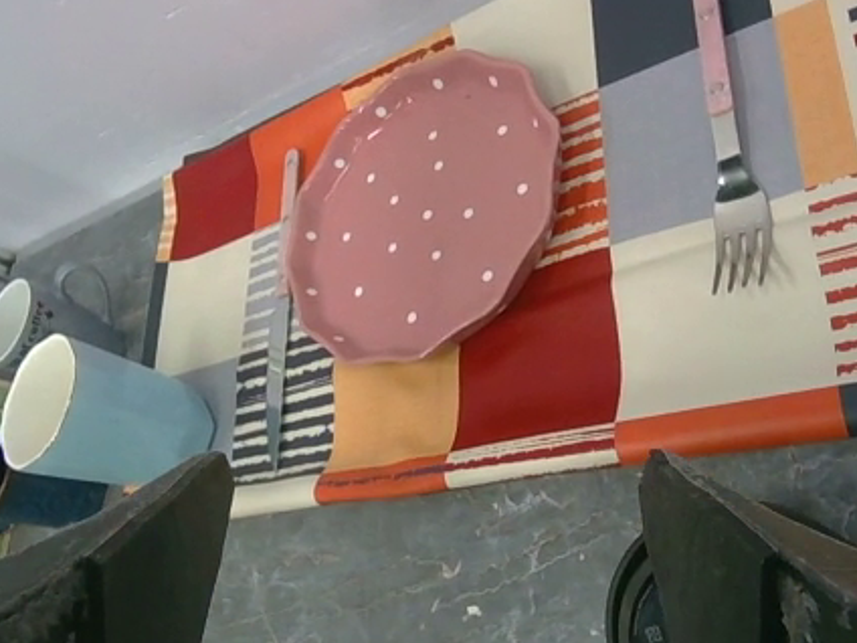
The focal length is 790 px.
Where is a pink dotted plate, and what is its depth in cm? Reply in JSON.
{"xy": [419, 209], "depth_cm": 47.0}
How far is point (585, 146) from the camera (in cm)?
42.2
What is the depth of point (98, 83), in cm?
61.2
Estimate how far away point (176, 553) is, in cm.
12.1
